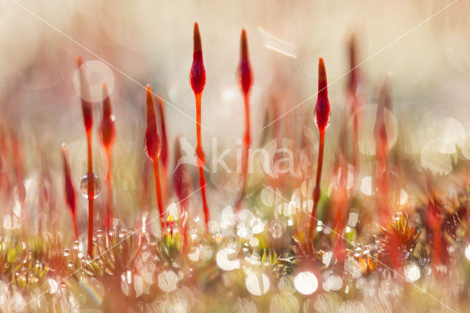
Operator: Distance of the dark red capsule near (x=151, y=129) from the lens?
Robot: 2.9 centimeters
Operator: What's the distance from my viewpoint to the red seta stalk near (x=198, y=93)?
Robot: 3.1 centimeters
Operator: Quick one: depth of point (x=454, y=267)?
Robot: 3.0 centimeters
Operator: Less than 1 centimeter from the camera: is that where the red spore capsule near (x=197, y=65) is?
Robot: no
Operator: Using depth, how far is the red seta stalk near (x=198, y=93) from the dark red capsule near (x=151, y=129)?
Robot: 0.4 centimeters
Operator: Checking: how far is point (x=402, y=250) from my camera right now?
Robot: 3.0 centimeters
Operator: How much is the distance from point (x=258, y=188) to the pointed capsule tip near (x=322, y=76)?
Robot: 1.1 centimeters
